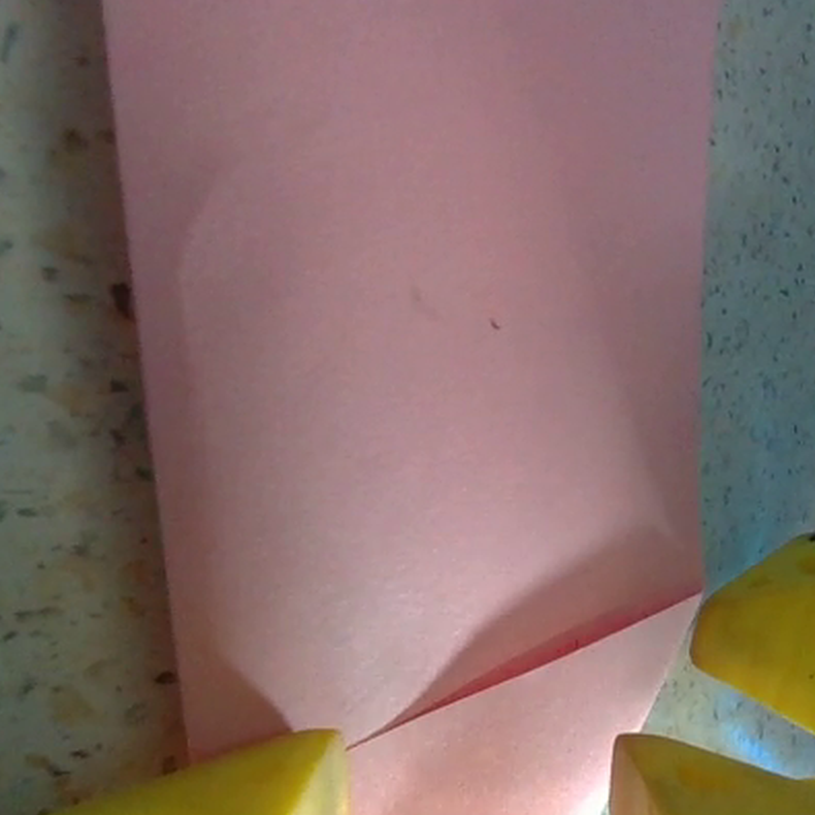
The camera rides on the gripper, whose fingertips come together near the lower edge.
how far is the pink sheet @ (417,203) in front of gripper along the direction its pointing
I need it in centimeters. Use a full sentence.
For the fingertips to be even with the pink sheet @ (417,203), the arm must advance 4.1 centimeters.
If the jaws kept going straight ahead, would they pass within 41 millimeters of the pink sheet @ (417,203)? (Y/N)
N
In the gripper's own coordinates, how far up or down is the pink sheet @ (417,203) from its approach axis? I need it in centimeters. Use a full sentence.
For the arm to point straight at the pink sheet @ (417,203), its up/down shift in gripper coordinates is 5.8 centimeters up.
